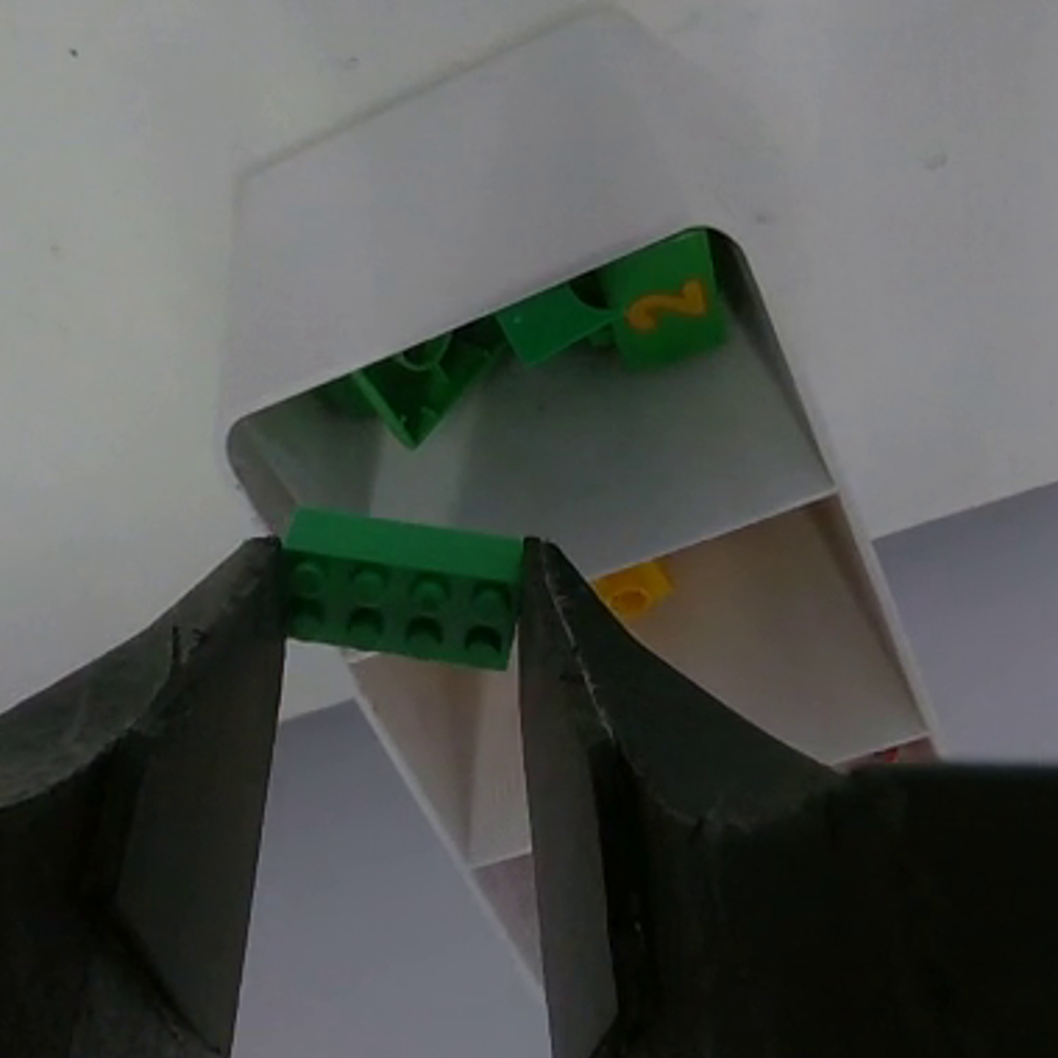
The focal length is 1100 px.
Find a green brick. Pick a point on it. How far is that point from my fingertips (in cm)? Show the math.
Where the fingertips would meet: pixel (401, 558), depth ≈ 14.9 cm
Green brick: pixel (402, 588), depth ≈ 14.4 cm
Forward = object depth - fingertip depth = 14.4 - 14.9 = -0.5 cm
Right of the fingertips ≈ 0.0 cm
Down from the fingertips ≈ 0.3 cm
Straight-line distance = sqrt(forward^2 + right^2 + down^2) = sqrt((-0.5)^2 + 0.0^2 + 0.3^2) = 0.6 cm
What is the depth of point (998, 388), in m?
0.304
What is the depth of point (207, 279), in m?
0.247
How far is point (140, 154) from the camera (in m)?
0.222
